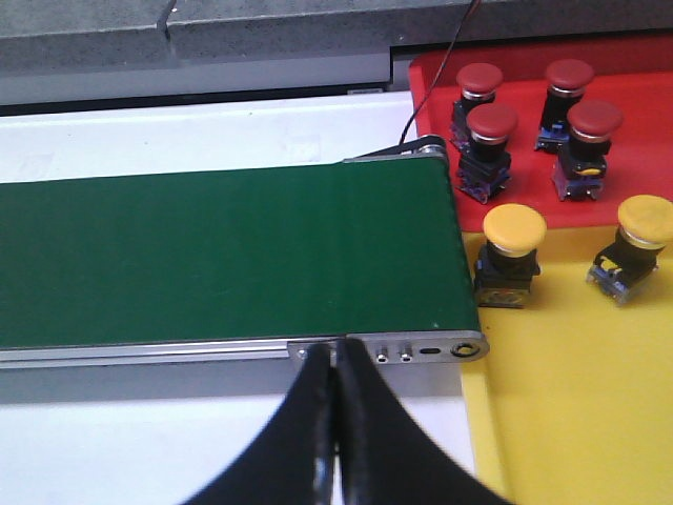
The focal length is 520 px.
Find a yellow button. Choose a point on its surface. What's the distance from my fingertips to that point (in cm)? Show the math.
Where the fingertips would meet: at (346, 382), depth ≈ 11.7 cm
Yellow button: at (515, 226), depth ≈ 32.3 cm
Ahead = object depth - fingertip depth = 32.3 - 11.7 = 20.6 cm
Right of the fingertips ≈ 11.0 cm
Down from the fingertips ≈ -4.0 cm
Total distance = √(ahead² + right² + down²) = √(20.6² + 11.0² + (-4.0)²) = 23.7 cm
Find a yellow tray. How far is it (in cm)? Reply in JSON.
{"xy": [569, 397], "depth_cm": 32.5}
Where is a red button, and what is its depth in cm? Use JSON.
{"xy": [480, 78], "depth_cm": 43.1}
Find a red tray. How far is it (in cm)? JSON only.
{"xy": [632, 65], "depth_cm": 53.2}
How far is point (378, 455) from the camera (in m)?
0.071
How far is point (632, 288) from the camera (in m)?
0.346
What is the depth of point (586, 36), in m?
0.515
